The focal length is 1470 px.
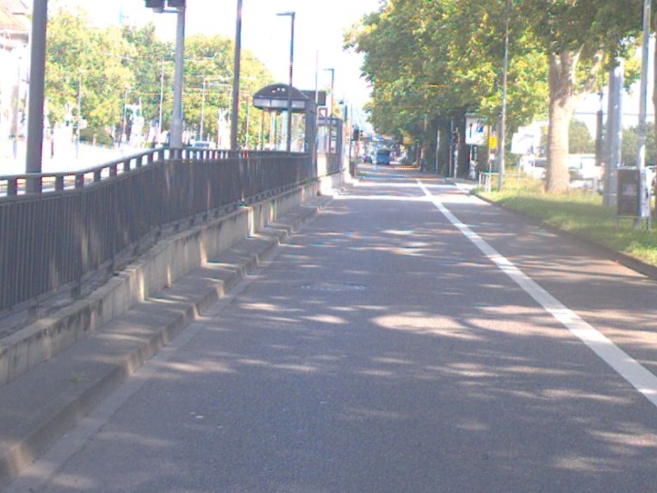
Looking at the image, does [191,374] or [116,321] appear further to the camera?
[116,321]

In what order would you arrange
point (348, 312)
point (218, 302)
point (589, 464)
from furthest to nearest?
point (218, 302)
point (348, 312)
point (589, 464)

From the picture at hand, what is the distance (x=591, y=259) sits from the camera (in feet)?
73.3

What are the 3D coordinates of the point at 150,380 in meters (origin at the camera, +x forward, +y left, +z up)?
(10.14, 1.21, -0.86)

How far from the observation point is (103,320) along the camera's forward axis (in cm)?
1191

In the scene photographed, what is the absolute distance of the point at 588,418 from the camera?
861cm

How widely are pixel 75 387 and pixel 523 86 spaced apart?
2784 inches

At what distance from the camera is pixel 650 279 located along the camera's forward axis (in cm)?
1879

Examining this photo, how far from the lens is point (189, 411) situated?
348 inches

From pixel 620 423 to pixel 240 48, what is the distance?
1784 cm

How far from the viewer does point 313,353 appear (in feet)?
37.5

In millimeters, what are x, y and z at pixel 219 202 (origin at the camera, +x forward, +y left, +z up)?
(21650, 1599, 615)

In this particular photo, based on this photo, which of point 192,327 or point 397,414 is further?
point 192,327

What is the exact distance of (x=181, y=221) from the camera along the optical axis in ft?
56.8

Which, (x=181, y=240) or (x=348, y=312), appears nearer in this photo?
(x=348, y=312)

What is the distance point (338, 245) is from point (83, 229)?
13.8 m

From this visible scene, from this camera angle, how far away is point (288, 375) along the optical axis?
1029 cm

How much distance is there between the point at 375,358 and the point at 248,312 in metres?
3.37

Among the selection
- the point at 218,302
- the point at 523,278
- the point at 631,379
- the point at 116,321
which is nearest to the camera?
the point at 631,379

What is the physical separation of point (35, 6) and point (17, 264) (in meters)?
2.08

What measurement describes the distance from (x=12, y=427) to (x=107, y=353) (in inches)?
110

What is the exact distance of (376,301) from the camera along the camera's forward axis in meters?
15.7

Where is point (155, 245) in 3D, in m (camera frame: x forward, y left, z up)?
(15.14, 1.76, 0.01)
